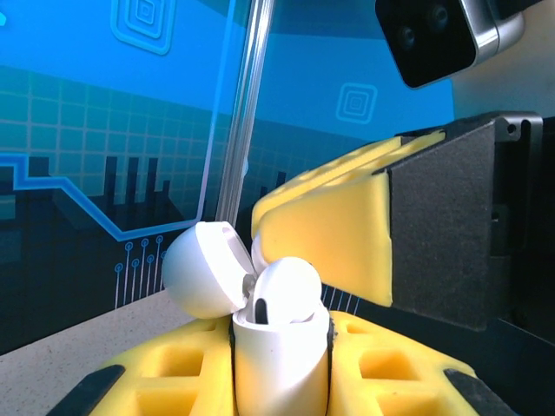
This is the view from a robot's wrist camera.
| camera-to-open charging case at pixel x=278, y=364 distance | 6 cm |
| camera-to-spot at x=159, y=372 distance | 7 cm |
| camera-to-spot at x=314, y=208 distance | 9 cm |
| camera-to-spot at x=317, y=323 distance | 7 cm |
